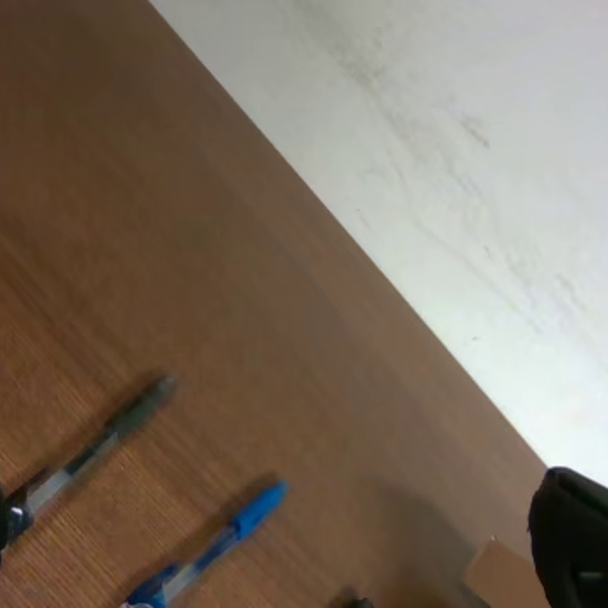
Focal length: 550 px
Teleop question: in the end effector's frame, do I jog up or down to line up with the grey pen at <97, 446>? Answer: down
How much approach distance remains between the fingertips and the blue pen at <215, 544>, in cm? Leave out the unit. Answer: 12.0
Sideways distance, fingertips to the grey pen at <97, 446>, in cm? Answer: 8.3 left
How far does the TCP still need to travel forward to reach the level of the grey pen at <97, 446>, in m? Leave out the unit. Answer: 0.129
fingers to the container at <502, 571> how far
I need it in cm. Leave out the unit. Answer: 34.1
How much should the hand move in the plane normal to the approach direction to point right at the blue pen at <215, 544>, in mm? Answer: 29 left, 153 down
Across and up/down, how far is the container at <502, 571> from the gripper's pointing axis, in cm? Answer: 15.2 right, 24.8 down
